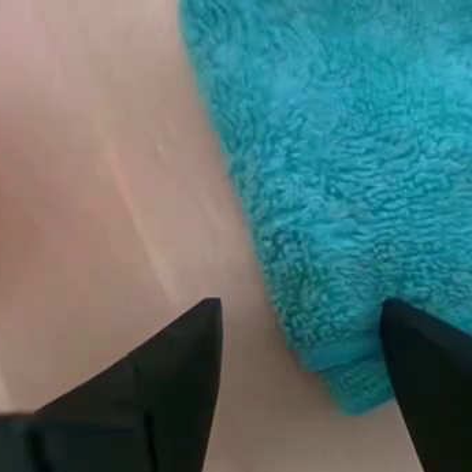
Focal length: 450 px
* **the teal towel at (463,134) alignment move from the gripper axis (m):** right 0.044 and up 0.042
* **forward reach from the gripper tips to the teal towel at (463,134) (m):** 0.028
